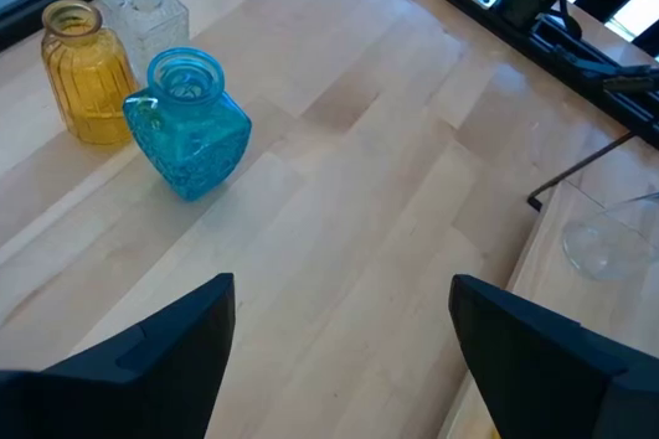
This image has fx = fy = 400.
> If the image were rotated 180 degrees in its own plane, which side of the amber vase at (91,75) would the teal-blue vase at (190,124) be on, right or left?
Left.
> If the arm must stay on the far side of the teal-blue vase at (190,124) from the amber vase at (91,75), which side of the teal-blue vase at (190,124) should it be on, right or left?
Right.
